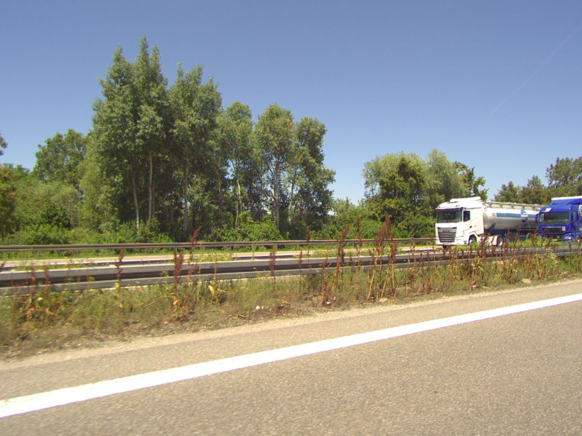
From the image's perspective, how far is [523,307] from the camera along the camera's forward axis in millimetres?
7044

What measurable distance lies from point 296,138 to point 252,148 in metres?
5.80

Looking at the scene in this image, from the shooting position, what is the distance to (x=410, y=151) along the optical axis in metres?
49.3

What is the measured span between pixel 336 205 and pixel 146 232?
62.4ft

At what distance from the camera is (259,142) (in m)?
32.8

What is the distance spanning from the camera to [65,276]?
5295mm

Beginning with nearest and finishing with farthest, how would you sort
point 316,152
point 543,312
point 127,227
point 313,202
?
point 543,312, point 127,227, point 316,152, point 313,202

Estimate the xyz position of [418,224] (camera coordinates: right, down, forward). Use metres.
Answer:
(13.84, 0.72, 43.38)

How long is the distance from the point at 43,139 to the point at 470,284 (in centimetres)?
6332

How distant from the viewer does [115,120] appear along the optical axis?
85.5 feet

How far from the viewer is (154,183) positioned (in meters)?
28.3

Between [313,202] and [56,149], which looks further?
[56,149]

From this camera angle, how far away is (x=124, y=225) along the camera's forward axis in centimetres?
2738

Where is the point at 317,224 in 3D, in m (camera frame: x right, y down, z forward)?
(2.49, 0.58, 37.75)

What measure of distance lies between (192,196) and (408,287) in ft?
105

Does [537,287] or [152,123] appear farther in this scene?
[152,123]

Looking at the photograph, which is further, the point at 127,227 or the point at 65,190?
the point at 65,190

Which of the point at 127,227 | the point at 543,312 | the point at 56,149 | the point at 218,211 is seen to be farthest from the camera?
the point at 56,149

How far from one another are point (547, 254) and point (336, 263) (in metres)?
6.82

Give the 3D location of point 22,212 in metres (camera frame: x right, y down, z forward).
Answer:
(-17.25, -0.36, 24.29)

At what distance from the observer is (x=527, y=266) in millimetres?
11876

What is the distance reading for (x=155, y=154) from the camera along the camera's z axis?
1288 inches

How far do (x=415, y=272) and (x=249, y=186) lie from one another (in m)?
33.1
